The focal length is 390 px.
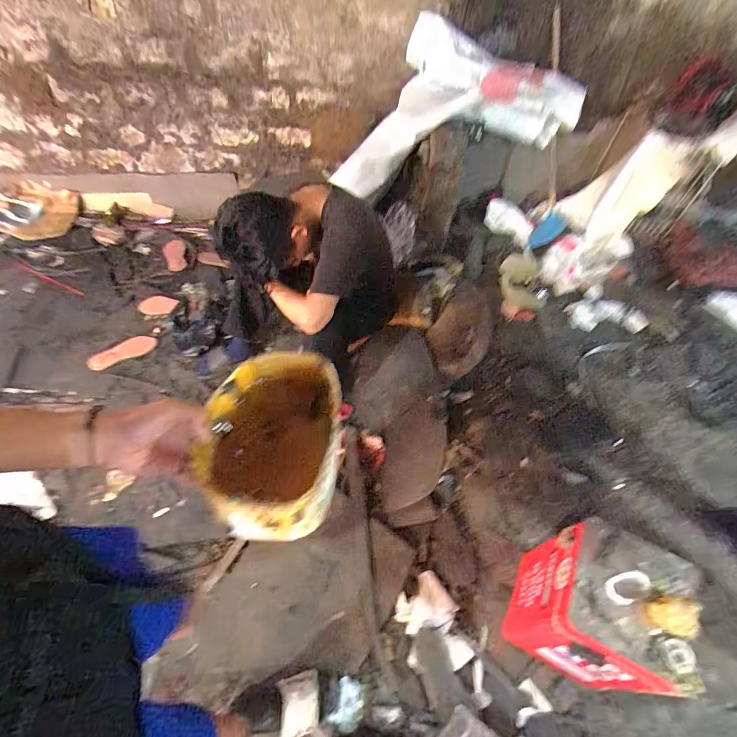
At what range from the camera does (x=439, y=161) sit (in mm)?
1392

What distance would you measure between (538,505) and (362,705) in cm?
70.1

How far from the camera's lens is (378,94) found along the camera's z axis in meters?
1.498

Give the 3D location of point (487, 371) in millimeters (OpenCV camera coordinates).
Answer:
(431, 11, 1427)

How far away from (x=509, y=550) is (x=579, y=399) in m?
0.614

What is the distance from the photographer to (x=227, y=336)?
1518 millimetres

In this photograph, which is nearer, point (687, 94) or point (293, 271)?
point (293, 271)

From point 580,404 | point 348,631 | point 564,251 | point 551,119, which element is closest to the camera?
point 348,631

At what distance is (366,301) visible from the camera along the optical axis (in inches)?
53.51

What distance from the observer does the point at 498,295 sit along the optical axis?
1.648 meters

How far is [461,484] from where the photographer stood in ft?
4.067

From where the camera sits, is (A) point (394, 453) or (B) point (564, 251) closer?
(A) point (394, 453)

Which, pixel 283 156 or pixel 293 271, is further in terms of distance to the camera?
pixel 283 156

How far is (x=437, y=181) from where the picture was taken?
1449 mm

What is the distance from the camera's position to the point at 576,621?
29.39 inches

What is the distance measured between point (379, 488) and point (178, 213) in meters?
1.556

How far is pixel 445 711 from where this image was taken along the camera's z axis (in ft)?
3.017

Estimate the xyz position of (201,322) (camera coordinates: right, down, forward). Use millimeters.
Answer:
(-647, -176, 1526)

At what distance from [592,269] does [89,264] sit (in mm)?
2125

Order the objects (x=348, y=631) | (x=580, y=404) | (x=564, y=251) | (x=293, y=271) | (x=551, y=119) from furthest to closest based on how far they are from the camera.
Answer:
(x=564, y=251), (x=551, y=119), (x=580, y=404), (x=293, y=271), (x=348, y=631)

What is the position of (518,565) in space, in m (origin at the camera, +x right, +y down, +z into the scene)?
(0.412, 0.539, 1.082)

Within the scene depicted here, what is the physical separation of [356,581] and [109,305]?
140.1cm

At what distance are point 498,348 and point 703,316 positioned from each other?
885mm
